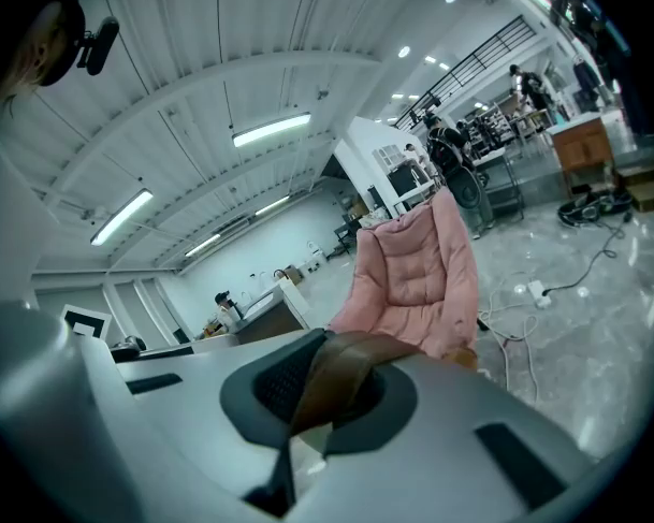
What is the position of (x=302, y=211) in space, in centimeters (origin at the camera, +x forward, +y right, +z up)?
(469.5, -74.4, 152.2)

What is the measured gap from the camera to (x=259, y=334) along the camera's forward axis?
0.957 metres

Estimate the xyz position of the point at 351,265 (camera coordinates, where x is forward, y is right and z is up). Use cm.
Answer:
(361.5, 55.6, -9.8)

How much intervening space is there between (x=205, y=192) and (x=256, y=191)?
1.688 m

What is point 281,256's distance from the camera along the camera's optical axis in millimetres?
4462

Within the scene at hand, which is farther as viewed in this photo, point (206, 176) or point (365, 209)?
point (365, 209)

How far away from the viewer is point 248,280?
4.218 m

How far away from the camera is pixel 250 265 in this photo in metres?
4.256

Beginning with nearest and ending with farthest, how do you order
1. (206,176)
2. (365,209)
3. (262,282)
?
1. (206,176)
2. (365,209)
3. (262,282)

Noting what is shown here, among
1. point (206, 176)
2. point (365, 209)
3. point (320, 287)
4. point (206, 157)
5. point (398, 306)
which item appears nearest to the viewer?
point (398, 306)

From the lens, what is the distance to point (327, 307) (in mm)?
2390

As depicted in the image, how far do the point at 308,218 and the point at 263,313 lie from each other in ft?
13.466

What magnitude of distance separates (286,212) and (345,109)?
3.072 metres

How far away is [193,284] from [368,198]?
5230 mm

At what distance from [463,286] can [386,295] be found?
473mm

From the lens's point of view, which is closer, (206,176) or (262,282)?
(206,176)

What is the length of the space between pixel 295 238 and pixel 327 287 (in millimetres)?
1993

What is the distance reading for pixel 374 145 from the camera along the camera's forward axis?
9.662ft

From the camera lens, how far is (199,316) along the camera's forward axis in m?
3.720

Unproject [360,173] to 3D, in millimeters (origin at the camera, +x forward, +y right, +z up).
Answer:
(3481, 797, 2077)

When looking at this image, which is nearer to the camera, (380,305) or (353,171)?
(380,305)

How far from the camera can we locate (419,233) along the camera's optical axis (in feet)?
2.534

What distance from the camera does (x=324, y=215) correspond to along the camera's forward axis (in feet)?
16.098
